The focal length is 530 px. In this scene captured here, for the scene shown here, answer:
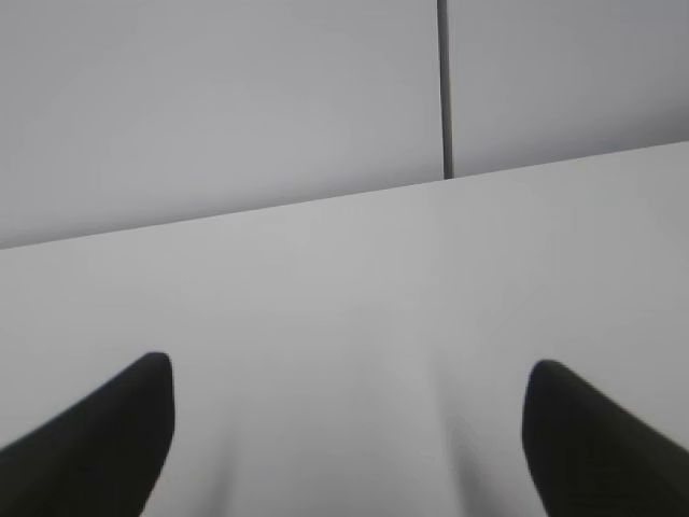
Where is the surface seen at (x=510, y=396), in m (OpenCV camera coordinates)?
(0.068, 0.064, 0.218)

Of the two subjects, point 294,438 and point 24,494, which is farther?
point 294,438

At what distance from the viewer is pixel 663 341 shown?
230mm

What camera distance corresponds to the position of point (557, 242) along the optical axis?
29.8 cm

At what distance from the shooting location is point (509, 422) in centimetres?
20.8

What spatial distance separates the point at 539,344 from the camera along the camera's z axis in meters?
0.239

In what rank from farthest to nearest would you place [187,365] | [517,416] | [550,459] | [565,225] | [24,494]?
[565,225]
[187,365]
[517,416]
[550,459]
[24,494]

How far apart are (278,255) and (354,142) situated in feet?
0.365

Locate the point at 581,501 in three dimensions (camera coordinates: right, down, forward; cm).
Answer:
(4.2, 4.6, 9.5)

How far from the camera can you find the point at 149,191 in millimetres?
392

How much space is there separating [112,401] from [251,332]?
0.594 ft

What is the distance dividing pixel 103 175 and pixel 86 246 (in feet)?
0.172

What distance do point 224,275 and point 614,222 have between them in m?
0.229

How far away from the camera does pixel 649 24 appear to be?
36.0cm

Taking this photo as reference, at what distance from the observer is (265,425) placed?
22.3 centimetres

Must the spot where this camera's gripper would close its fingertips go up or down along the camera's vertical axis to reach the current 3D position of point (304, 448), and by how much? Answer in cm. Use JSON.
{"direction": "down", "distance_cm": 4.7}

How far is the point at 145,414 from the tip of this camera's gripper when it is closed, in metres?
0.044

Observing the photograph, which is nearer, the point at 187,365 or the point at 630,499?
the point at 630,499

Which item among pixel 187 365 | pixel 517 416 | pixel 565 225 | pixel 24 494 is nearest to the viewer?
pixel 24 494

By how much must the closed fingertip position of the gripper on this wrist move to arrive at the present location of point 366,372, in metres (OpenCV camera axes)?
(0.007, 0.024, 0.120)

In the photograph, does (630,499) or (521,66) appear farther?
(521,66)

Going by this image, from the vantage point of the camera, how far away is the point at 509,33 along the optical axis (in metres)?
0.355

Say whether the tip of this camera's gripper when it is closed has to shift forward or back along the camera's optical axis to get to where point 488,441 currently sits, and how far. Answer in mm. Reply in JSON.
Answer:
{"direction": "forward", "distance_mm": 83}

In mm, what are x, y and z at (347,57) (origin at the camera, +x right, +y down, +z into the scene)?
(2, -122, 352)

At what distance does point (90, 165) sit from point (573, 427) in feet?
1.204

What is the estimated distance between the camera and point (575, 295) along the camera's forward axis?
10.27 inches

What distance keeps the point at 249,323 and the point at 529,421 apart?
0.609 feet
